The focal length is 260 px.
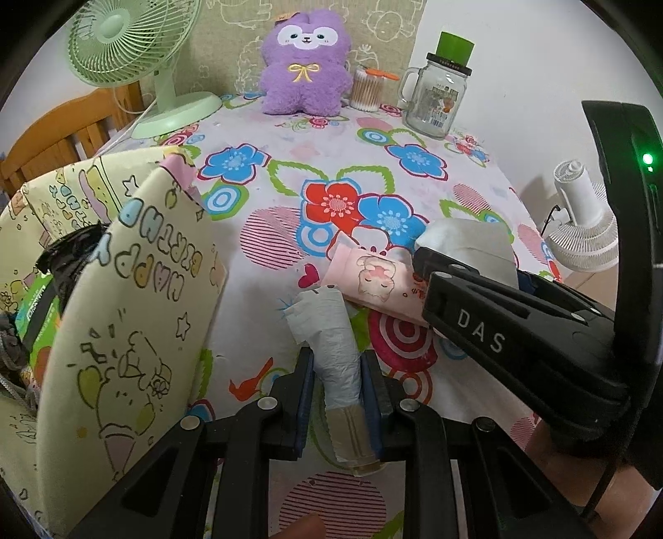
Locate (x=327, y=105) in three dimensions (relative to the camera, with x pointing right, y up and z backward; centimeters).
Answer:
(-1.0, 26.9, -30.2)

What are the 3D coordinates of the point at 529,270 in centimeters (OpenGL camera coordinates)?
(20.7, 2.1, -21.1)

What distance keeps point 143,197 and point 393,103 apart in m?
0.506

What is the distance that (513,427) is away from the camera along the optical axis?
5.05 inches

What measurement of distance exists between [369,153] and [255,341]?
24.6 cm

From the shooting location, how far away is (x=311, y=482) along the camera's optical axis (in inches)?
4.14

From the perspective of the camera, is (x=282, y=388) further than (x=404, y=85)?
No

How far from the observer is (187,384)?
109 millimetres

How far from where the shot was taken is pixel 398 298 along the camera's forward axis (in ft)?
0.520

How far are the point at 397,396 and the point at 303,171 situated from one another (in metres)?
0.220

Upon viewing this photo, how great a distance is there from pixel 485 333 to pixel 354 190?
0.631 ft

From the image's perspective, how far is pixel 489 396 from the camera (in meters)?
0.140

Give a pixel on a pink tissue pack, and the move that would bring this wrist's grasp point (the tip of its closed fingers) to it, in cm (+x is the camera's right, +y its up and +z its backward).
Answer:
(373, 286), offset (2.5, 3.7, -3.0)

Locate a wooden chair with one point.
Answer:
[50, 137]

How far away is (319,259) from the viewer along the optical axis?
177mm

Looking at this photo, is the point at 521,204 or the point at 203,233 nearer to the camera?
the point at 203,233

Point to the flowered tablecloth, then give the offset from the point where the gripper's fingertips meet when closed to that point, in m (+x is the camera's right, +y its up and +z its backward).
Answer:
(290, 174), offset (-0.042, 0.146, -0.095)

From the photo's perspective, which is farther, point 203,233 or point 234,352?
point 234,352

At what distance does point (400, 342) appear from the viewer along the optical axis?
154 mm

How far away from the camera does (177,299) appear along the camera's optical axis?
0.095 m
